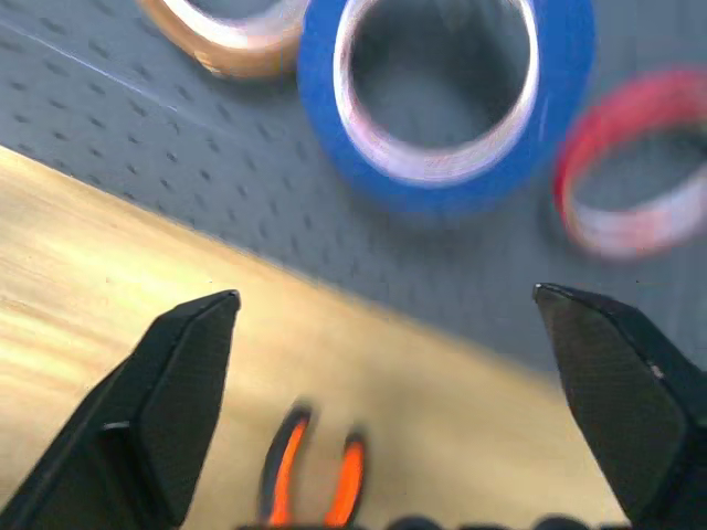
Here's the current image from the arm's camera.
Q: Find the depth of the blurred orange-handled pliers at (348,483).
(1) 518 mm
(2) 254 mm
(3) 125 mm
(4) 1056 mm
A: 2
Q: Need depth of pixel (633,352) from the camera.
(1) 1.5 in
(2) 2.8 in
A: 2
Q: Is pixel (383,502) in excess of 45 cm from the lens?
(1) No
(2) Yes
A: 1
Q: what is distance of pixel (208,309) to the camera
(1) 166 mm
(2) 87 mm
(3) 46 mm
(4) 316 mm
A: 2
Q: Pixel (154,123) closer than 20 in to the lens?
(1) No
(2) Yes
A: 2
